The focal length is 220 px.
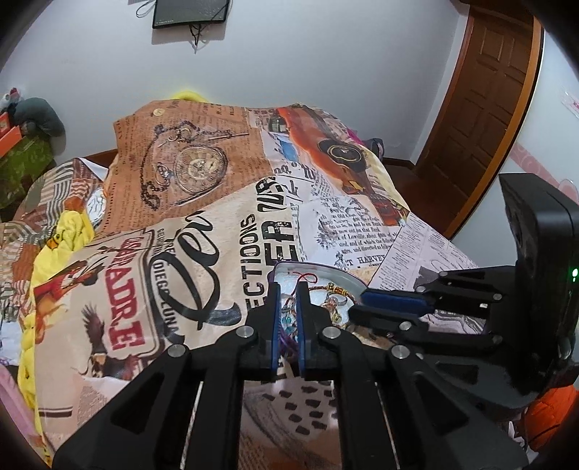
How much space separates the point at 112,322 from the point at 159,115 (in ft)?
1.609

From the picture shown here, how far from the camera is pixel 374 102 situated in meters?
1.419

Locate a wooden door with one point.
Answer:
[481, 94]

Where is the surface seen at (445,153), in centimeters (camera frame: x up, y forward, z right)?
(72.5, 156.4, 140.3)

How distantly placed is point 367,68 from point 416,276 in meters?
1.571

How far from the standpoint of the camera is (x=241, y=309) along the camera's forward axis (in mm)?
207

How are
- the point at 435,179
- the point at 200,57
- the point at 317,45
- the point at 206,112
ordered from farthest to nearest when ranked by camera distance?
the point at 435,179
the point at 317,45
the point at 200,57
the point at 206,112

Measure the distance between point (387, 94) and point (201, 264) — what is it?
5.953 feet

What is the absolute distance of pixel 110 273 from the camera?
0.187 metres

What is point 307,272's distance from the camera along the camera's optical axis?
0.226m

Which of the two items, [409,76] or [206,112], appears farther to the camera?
[409,76]

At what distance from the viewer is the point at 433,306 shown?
12.6 centimetres

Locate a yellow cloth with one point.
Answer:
(58, 238)

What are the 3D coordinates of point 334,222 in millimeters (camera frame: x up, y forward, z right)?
(15, 316, 63)

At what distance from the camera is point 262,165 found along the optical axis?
44.5 centimetres

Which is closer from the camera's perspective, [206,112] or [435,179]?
[206,112]

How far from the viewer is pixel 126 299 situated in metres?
0.179

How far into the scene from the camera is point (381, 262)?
27.8 cm

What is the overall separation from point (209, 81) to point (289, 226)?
120.8 centimetres
